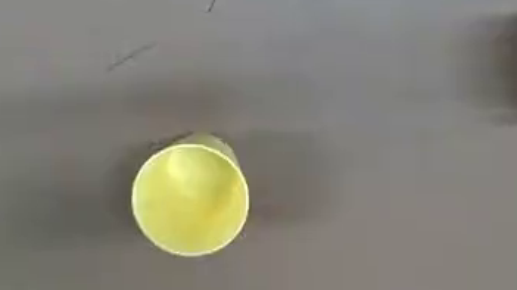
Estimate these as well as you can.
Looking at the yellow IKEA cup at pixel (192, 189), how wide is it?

A gripper closing on the yellow IKEA cup at pixel (192, 189) needs an opening of about 0.078 meters.

